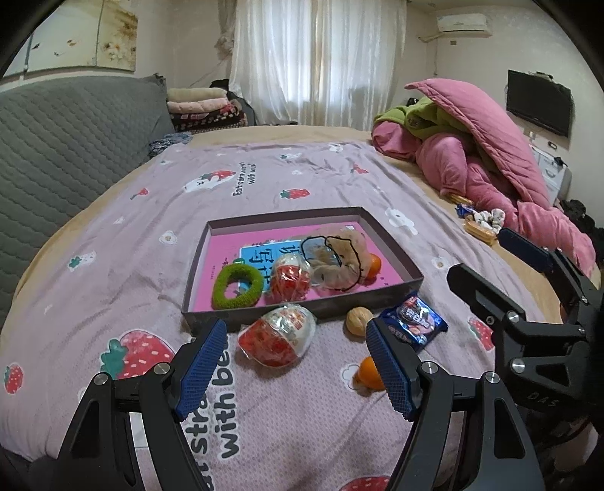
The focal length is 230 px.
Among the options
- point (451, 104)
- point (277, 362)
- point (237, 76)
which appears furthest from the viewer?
point (237, 76)

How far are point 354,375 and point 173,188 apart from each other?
0.64 metres

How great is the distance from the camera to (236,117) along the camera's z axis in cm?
166.6

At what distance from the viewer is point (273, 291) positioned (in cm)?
27.0

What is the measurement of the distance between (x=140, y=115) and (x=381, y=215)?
1425mm

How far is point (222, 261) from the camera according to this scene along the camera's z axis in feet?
1.17

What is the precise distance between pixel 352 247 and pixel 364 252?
0.63 inches

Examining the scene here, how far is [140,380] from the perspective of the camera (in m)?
0.06

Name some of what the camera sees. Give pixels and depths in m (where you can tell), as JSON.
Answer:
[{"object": "red-and-white egg toy", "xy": [290, 278], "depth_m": 0.258}, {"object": "beige scrunchie", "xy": [342, 261], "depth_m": 0.291}, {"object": "blue cookie packet", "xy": [413, 321], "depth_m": 0.242}, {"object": "walnut", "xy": [359, 321], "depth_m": 0.245}, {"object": "green scrunchie", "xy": [237, 285], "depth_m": 0.313}, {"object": "grey padded headboard", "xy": [68, 136]}]

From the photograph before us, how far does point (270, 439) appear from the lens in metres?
0.16

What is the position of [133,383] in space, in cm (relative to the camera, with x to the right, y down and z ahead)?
(-6.2, 4.7, 6.2)

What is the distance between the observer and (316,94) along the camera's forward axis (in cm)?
227.2

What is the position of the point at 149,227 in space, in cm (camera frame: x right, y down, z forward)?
(-31.7, -6.8, 42.2)

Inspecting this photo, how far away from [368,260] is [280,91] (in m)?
2.75

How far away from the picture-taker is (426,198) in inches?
23.02

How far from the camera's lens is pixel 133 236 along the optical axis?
396mm

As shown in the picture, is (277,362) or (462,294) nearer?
(462,294)

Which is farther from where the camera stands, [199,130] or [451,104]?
[199,130]
